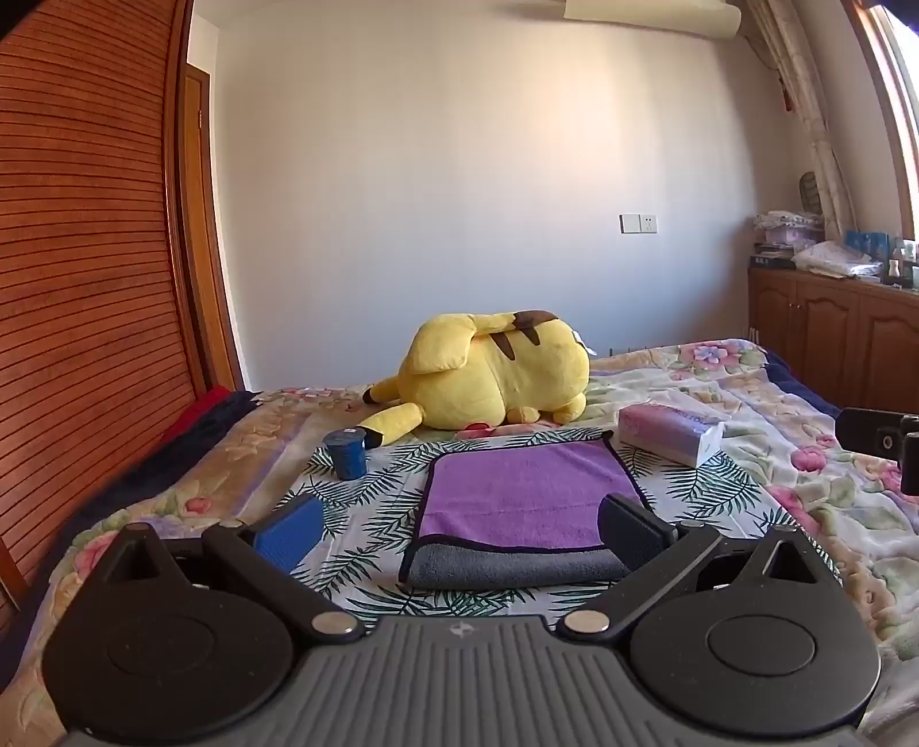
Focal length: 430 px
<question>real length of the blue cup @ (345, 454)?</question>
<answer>It's about 78 millimeters long.</answer>
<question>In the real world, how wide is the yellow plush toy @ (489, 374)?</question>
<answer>About 205 millimeters, judging by the image.</answer>
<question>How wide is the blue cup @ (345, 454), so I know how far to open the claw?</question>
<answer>I'd put it at 55 millimeters.</answer>
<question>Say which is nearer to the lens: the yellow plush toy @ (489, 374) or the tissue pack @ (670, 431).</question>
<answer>Going with the tissue pack.</answer>
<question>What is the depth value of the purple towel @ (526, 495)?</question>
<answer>Roughly 533 millimeters.</answer>
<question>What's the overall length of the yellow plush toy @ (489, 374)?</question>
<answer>It's 371 millimeters long.</answer>
